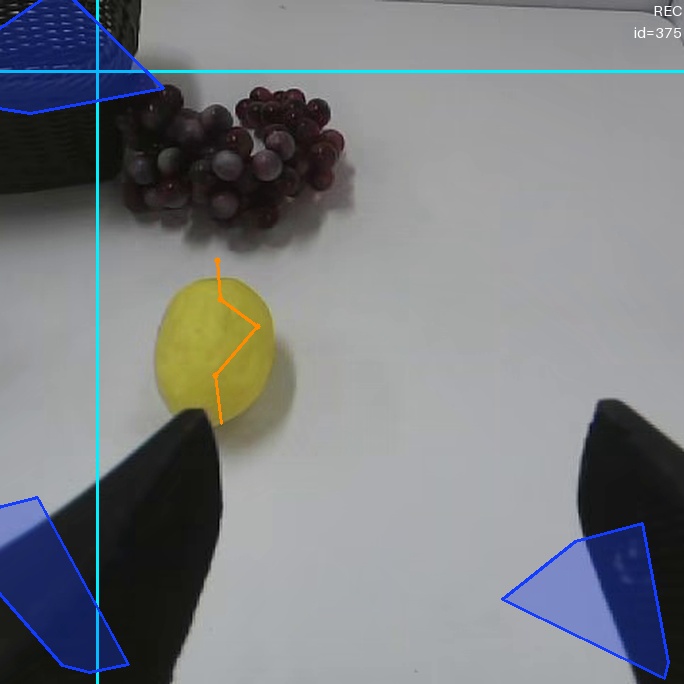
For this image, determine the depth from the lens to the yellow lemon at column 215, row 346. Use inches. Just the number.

13

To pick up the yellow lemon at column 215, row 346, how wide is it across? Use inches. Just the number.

2

